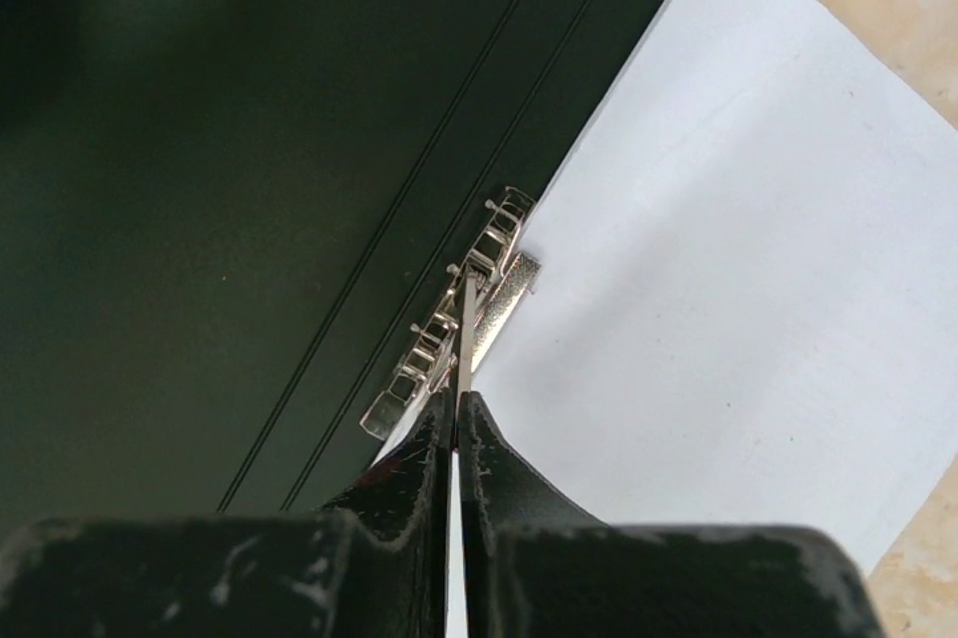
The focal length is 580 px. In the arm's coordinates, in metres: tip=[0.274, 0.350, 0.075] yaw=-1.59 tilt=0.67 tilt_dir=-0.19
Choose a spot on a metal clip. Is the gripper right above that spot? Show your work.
Metal clip: pixel (502, 269)
Spot straight below the gripper: (439, 350)
Error right in the picture ≈ 0.021 m
Error up in the picture ≈ 0.028 m
Picture right, in the arm's axes = (cos(yaw), sin(yaw)) = (cos(-1.59), sin(-1.59)) = (-0.019, -1.000)
Picture up, in the arm's axes = (-sin(yaw), cos(yaw)) = (1.000, -0.019)
Move = error right · picture right + error up · picture up = 0.021 · (-0.019, -1.000) + 0.028 · (1.000, -0.019) = (0.028, -0.022) m
Target = tip + move = (0.274, 0.350) + (0.028, -0.022) = (0.302, 0.328) m
Distance to move = √(0.028² + (-0.022)²) = 0.036 m
Lined up (within 0.02 m)? 0.036 ≥ 0.02, so no
